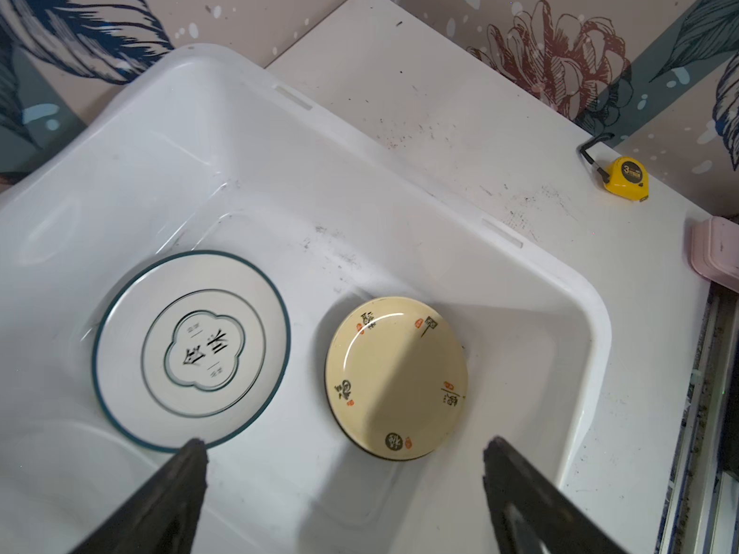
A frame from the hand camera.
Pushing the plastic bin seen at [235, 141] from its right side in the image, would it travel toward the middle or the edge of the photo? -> the edge
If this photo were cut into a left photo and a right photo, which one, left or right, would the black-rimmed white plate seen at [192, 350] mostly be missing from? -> right
